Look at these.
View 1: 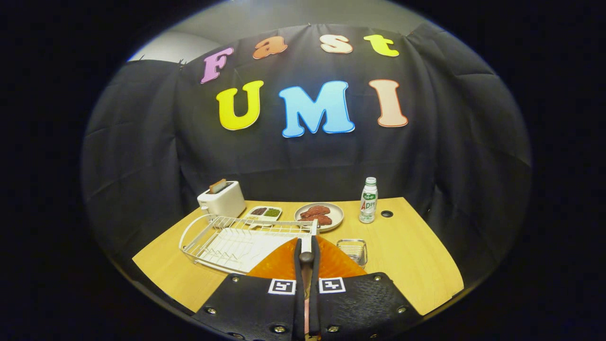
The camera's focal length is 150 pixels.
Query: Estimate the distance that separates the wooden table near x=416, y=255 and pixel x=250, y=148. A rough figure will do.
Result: The vector from the wooden table near x=416, y=255 to pixel x=250, y=148 has a length of 90 centimeters.
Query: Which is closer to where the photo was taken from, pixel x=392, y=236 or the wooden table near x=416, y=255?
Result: Measured from the camera, the closer of pixel x=392, y=236 and the wooden table near x=416, y=255 is the wooden table near x=416, y=255.
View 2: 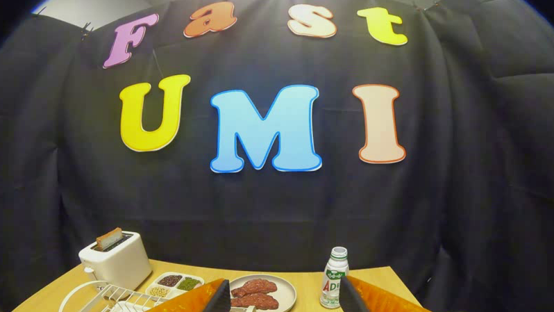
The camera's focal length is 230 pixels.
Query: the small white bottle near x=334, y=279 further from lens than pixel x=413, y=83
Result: Nope.
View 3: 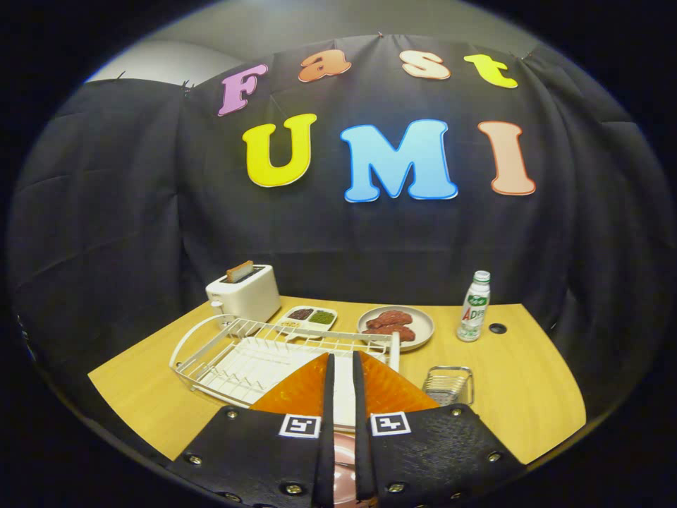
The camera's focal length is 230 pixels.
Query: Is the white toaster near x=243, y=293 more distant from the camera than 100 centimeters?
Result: Nope.
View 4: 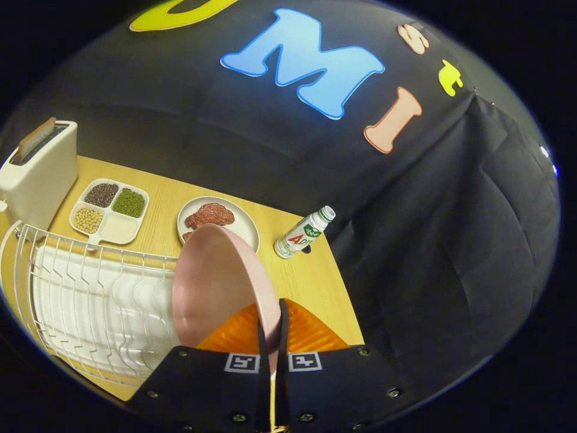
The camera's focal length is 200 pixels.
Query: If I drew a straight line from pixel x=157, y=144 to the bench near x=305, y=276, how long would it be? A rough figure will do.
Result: Straight-line distance, pixel x=157, y=144 to the bench near x=305, y=276: 58 centimeters.
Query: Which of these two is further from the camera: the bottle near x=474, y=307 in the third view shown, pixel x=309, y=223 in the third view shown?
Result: Of the bottle near x=474, y=307 in the third view shown and pixel x=309, y=223 in the third view shown, the more distant from the viewpoint is pixel x=309, y=223 in the third view shown.
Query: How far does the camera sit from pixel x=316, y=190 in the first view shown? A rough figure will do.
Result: Pixel x=316, y=190 in the first view shown sits 80 centimeters from the camera.
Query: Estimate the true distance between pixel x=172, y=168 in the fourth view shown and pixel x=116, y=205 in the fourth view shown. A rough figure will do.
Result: The distance separating pixel x=172, y=168 in the fourth view shown and pixel x=116, y=205 in the fourth view shown is roughly 22 centimeters.
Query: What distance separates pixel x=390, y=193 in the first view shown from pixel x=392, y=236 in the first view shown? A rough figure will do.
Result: Going straight from pixel x=390, y=193 in the first view shown to pixel x=392, y=236 in the first view shown covers 37 centimeters.
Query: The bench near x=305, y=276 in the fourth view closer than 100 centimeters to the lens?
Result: Yep.
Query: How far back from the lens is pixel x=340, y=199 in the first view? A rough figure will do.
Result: The distance between the lens and pixel x=340, y=199 in the first view is 79 centimeters.
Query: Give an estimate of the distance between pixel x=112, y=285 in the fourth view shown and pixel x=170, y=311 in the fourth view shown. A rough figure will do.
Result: The straight-line distance between pixel x=112, y=285 in the fourth view shown and pixel x=170, y=311 in the fourth view shown is 11 centimeters.
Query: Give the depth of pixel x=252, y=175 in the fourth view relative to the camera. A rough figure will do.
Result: From the look of it, pixel x=252, y=175 in the fourth view is 57 centimeters from the camera.
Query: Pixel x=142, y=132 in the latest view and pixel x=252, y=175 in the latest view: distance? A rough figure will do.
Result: The real-world distance between pixel x=142, y=132 in the latest view and pixel x=252, y=175 in the latest view is approximately 36 centimeters.
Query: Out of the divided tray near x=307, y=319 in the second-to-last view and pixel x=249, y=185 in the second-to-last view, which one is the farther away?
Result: As for the divided tray near x=307, y=319 in the second-to-last view and pixel x=249, y=185 in the second-to-last view, the farther away is pixel x=249, y=185 in the second-to-last view.
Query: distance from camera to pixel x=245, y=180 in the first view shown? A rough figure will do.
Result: Relative to the camera, pixel x=245, y=180 in the first view shown sits at a depth of 84 centimeters.
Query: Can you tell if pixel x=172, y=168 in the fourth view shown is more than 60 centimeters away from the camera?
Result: Nope.
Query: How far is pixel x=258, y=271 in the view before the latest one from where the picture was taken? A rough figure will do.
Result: The range from the camera to pixel x=258, y=271 in the view before the latest one is 68 centimeters.
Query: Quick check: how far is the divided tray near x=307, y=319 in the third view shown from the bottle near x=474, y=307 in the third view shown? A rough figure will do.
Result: A string stretched from the divided tray near x=307, y=319 in the third view shown to the bottle near x=474, y=307 in the third view shown would measure 45 centimeters.
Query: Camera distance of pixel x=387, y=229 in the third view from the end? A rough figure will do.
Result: The estimated depth of pixel x=387, y=229 in the third view from the end from the camera is 67 centimeters.
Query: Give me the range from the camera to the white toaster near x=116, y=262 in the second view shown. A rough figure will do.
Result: The white toaster near x=116, y=262 in the second view shown is at a depth of 43 centimeters.
